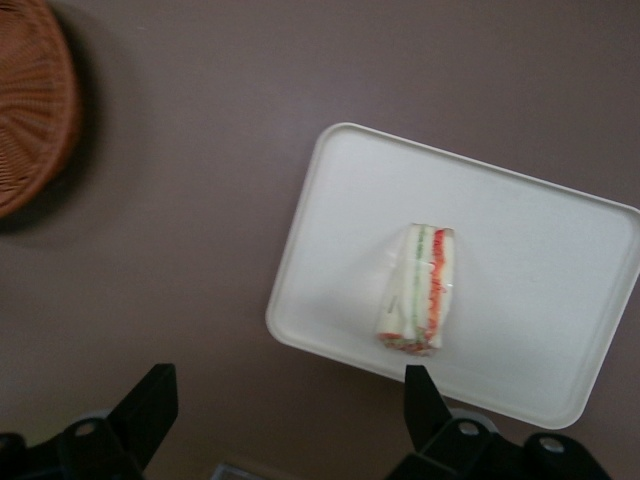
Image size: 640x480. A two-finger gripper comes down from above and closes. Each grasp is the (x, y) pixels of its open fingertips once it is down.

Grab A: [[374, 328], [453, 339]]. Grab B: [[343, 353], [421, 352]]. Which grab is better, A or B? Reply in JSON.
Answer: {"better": "A", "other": "finger_hits_object"}

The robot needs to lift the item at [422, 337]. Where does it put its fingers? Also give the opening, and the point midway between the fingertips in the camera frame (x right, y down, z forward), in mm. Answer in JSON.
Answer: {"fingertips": [[377, 303], [463, 310]], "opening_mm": 90, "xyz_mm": [104, 66, 411]}

